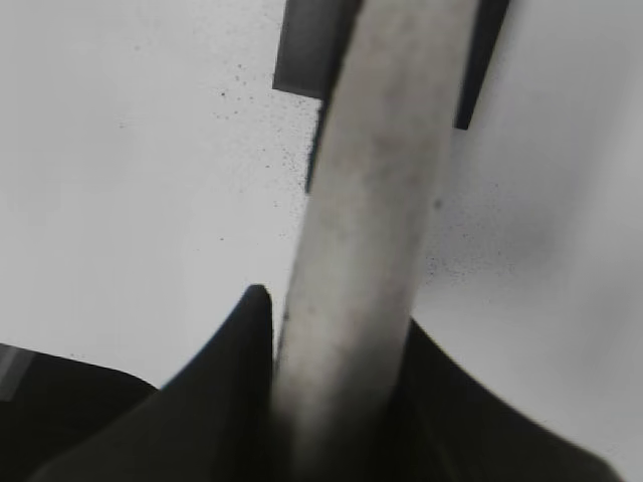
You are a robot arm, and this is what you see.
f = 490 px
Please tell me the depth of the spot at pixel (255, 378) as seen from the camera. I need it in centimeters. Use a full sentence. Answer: In camera coordinates, the spot at pixel (255, 378) has a depth of 9.1 centimeters.
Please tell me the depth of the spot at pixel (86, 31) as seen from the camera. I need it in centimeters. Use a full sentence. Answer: In camera coordinates, the spot at pixel (86, 31) has a depth of 19.6 centimeters.
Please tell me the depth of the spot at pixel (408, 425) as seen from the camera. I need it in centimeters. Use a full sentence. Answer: In camera coordinates, the spot at pixel (408, 425) has a depth of 7.1 centimeters.
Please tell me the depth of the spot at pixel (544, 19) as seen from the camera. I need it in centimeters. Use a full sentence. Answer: In camera coordinates, the spot at pixel (544, 19) has a depth of 17.8 centimeters.
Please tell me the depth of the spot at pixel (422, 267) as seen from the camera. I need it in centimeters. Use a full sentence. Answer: In camera coordinates, the spot at pixel (422, 267) has a depth of 22.1 centimeters.
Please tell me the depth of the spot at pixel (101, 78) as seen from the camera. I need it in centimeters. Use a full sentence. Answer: In camera coordinates, the spot at pixel (101, 78) has a depth of 20.2 centimeters.
